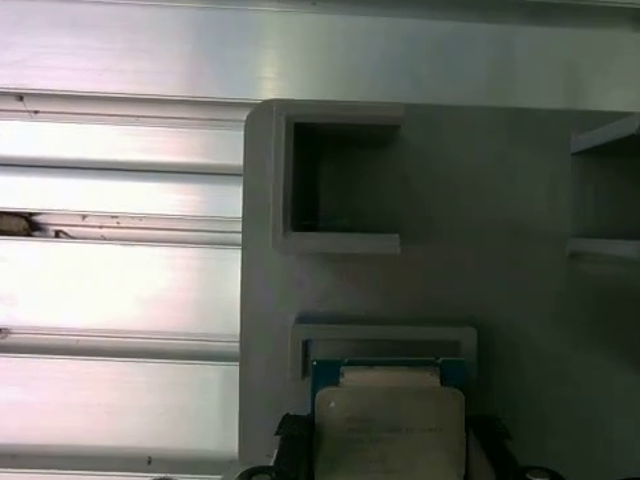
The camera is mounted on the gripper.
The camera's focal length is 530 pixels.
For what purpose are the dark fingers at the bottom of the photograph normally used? Gripping and holding objects.
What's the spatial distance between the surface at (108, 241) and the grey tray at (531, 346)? 0.15 m.
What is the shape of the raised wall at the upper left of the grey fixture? A squared C shape, open to the right.
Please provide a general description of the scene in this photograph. A grey fixture with raised, bracket-like walls rests on a silvery, grooved metal surface. At the bottom of the view, dark gripper fingers are positioned on either side of a flat component with a metallic top and blue-green edges. The left side of the metal surface is brightly lit, whereas the right side of the scene is darker.
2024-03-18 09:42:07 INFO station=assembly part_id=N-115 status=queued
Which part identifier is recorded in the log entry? The recorded part identifier is N-115.
